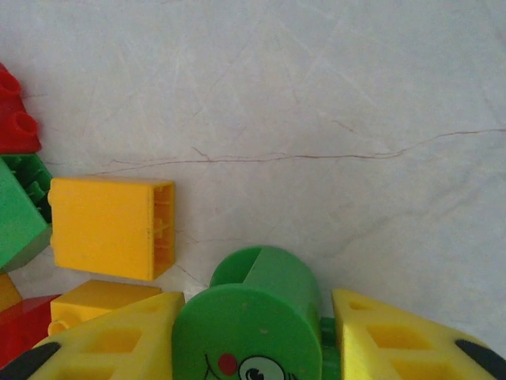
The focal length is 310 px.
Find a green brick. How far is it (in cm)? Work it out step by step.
Position in the image: (25, 178)
Opposite edges: (25, 154), (25, 264)
Size in the image = 264 - 154 = 110 px
Real size ≈ 4.4 cm
Depth = focal length · real size / size in the image = 310 · 4.4 / 110 = 12.4 cm
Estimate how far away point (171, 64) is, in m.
0.104
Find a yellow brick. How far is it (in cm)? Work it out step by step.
Position in the image: (113, 222)
Opposite edges: (53, 228), (173, 228)
Size in the image = 173 - 53 = 120 px
Real size ≈ 4.1 cm
Depth = focal length · real size / size in the image = 310 · 4.1 / 120 = 10.6 cm
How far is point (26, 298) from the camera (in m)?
0.132
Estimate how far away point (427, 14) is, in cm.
8.5
